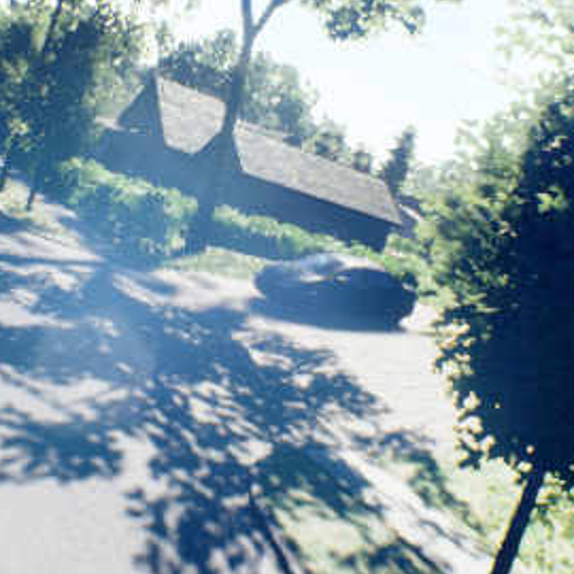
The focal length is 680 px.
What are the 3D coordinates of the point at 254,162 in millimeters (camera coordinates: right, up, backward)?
(-1797, 6520, -34549)

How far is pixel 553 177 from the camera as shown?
234 inches

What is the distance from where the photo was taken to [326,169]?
127 ft

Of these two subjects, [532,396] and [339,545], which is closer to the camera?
[532,396]

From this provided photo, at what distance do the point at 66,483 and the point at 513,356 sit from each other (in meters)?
4.44

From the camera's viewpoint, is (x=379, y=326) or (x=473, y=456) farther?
(x=379, y=326)

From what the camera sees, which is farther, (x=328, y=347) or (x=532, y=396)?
(x=328, y=347)

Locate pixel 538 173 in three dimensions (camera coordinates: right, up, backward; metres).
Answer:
(2.21, 1.06, -6.34)

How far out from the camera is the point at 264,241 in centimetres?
3178

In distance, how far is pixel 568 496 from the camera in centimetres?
718

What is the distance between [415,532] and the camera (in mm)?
9045

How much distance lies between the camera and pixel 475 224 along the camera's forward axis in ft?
19.2

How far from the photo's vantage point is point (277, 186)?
34.6m

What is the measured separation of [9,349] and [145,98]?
40.2 meters

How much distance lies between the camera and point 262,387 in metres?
12.5

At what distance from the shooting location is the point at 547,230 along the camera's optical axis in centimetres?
580

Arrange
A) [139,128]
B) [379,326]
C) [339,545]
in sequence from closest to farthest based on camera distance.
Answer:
[339,545] → [379,326] → [139,128]

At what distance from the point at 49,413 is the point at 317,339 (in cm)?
948

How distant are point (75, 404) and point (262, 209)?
26.9 metres

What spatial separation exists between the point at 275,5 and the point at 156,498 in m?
21.2

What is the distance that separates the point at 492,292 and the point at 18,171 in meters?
28.6

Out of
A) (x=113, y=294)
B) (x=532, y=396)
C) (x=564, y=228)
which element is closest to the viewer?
(x=564, y=228)

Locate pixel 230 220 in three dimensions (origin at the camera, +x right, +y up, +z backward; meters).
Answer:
(-2.67, 3.16, -30.76)
